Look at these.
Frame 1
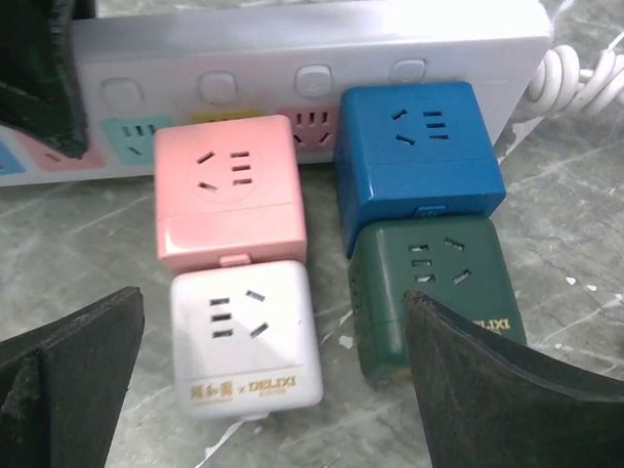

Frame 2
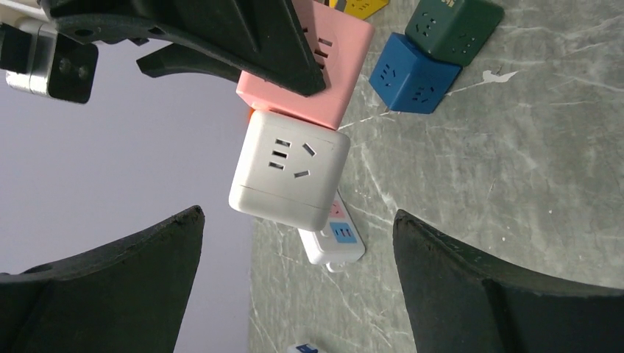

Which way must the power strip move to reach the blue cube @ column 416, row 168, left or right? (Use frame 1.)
Right.
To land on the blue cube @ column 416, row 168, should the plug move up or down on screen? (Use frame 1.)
Up.
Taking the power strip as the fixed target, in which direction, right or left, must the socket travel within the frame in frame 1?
Left.
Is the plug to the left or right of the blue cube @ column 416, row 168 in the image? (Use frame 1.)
Left.
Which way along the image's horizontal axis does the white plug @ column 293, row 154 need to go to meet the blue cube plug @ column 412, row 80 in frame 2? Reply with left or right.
Right.
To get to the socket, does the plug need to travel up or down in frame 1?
Up.
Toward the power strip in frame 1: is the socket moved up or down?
Up.
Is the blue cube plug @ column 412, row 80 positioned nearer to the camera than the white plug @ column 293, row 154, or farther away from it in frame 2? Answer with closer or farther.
Farther.
